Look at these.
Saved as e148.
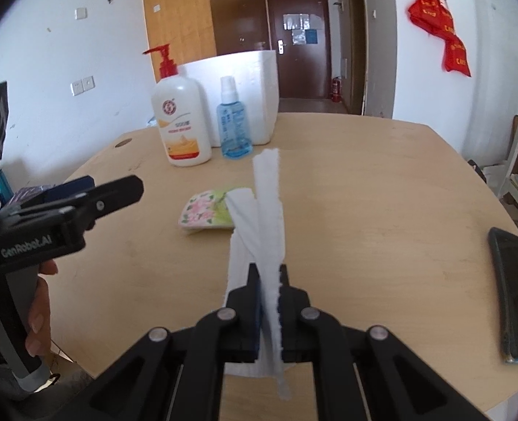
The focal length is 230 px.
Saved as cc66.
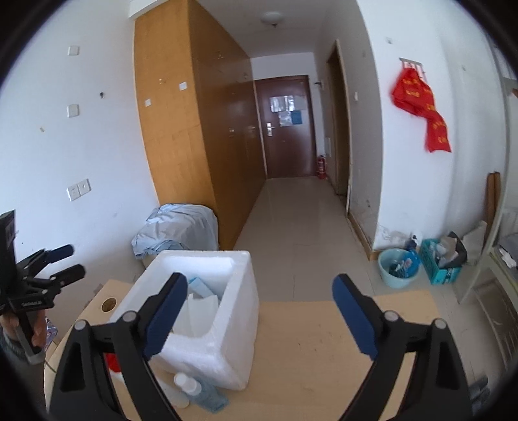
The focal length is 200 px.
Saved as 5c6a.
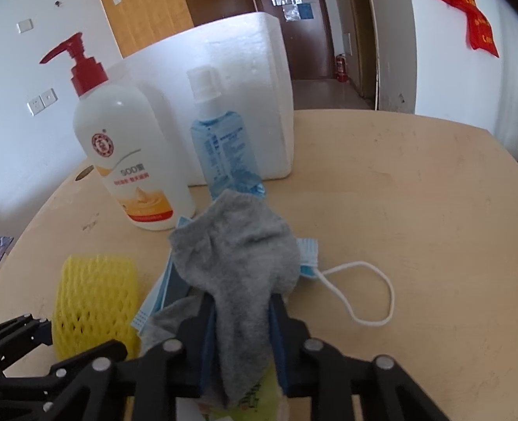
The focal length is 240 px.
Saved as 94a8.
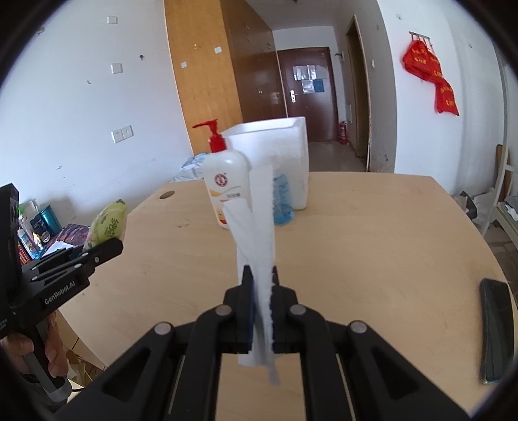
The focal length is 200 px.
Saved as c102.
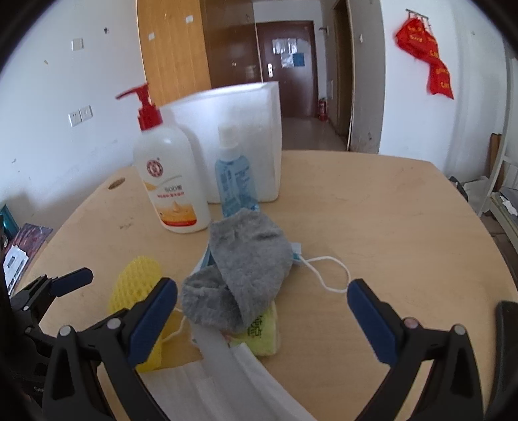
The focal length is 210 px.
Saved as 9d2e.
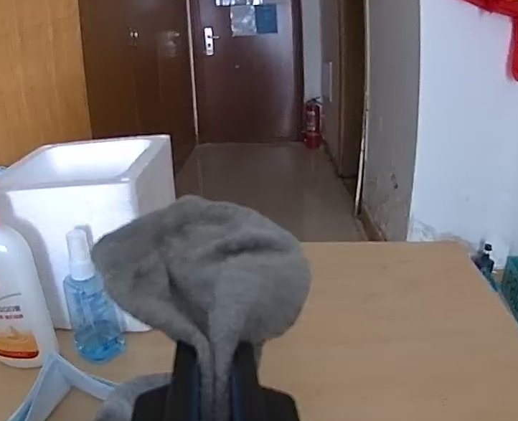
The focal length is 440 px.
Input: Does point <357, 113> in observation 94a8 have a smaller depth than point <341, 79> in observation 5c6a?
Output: Yes.
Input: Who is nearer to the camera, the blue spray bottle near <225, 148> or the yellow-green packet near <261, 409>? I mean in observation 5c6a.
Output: yellow-green packet
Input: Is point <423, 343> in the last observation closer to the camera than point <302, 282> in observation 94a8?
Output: No.
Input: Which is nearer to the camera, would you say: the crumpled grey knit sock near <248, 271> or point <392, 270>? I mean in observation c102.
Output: crumpled grey knit sock near <248, 271>
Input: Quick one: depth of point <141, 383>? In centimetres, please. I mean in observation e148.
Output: 4.3
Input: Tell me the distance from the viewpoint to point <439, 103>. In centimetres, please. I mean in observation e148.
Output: 108.2
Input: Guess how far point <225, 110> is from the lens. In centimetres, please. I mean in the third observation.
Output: 16.6
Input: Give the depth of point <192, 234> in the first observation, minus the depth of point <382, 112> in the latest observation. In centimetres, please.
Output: -181.5
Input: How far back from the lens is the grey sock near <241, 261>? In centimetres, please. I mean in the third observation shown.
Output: 11.9
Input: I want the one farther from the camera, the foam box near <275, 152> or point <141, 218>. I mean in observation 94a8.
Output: point <141, 218>
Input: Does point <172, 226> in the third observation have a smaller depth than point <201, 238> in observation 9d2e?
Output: No.
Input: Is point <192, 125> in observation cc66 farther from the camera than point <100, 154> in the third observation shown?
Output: Yes.
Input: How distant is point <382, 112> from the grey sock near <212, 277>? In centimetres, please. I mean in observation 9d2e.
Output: 206.9
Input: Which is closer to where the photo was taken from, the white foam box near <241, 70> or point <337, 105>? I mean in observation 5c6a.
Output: white foam box near <241, 70>
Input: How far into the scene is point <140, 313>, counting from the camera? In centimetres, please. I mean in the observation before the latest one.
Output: 7.1
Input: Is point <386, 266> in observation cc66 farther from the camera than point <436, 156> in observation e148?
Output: Yes.
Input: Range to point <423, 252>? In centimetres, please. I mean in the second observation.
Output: 124.8
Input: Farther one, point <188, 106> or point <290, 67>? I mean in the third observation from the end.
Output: point <290, 67>
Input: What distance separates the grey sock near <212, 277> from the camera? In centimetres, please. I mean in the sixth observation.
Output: 12.7
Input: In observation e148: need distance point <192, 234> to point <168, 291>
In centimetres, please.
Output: 6.8
